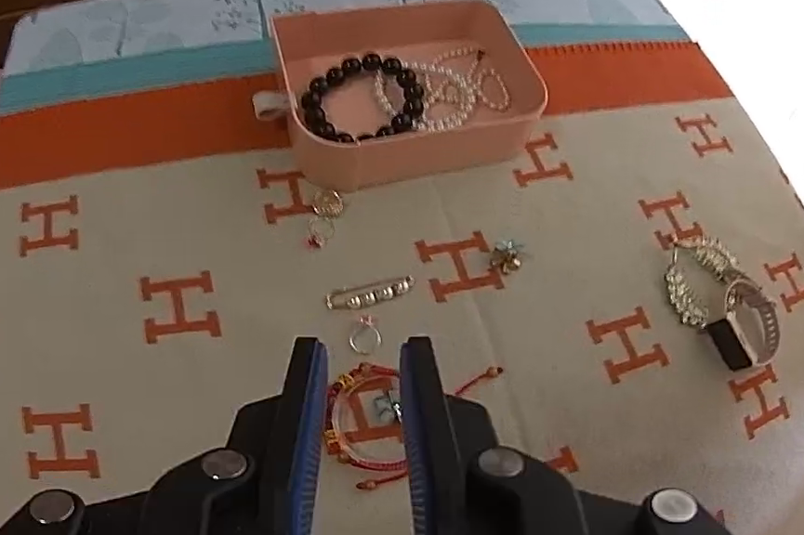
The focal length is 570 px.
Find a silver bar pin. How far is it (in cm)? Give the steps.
Position in the image: (370, 297)
Endpoints: (325, 304), (412, 286)
Size in pixels = sqrt((412 - 325)^2 + (304 - 286)^2) = 89 px
True size ≈ 5.4 cm
Distance = focal length * true size / size in pixels = 570 * 5.4 / 89 = 34.6 cm
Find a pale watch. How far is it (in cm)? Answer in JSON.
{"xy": [747, 325], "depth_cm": 33.9}
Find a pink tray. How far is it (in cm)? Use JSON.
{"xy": [417, 163], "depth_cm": 37.7}
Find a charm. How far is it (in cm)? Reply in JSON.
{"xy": [508, 254], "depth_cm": 35.3}
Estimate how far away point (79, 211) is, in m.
0.360
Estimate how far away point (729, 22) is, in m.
0.513
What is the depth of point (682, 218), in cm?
38.8
